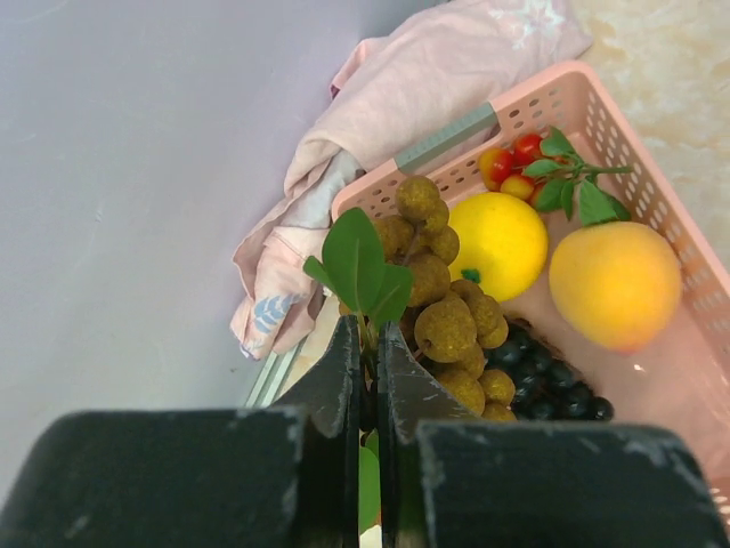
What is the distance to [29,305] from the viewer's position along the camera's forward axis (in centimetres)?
29.4

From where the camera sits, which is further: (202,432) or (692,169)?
(692,169)

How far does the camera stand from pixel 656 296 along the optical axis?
26.1 cm

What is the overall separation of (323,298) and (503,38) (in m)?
0.28

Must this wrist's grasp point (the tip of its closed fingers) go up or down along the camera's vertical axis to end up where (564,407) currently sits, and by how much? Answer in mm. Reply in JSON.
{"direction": "down", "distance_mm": 70}

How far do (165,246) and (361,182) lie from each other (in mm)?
165

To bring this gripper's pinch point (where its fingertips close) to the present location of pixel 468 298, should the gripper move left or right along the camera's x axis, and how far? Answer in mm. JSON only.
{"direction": "right", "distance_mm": 47}

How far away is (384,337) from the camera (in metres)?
0.12

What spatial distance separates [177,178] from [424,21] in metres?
0.24

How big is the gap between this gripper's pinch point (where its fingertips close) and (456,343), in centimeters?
5.2

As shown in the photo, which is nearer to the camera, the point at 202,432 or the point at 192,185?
the point at 202,432

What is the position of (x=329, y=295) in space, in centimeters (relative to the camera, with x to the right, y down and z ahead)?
(-4.1, 2.0, 43.9)

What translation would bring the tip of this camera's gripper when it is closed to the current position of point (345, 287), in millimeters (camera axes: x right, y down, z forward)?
(-10, -15, 1)

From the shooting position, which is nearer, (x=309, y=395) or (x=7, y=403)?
(x=309, y=395)

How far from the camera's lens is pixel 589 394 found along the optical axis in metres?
0.30

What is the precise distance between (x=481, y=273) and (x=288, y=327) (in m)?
0.20

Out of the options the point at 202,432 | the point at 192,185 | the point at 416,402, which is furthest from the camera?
the point at 192,185

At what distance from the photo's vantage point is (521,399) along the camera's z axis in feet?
1.00

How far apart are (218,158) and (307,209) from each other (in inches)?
3.27

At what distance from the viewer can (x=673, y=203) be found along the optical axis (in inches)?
10.02

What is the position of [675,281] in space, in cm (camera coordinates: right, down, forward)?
(18.5, 0.4, 26.8)

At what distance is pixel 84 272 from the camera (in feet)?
1.03

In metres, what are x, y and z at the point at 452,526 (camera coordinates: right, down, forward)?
(0.006, 0.017, 0.030)

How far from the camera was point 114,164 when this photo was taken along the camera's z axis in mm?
301

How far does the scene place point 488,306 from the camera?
0.22m

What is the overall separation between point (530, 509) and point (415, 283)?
0.528 ft

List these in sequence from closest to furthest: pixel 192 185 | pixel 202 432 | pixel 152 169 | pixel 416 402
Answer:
1. pixel 202 432
2. pixel 416 402
3. pixel 152 169
4. pixel 192 185
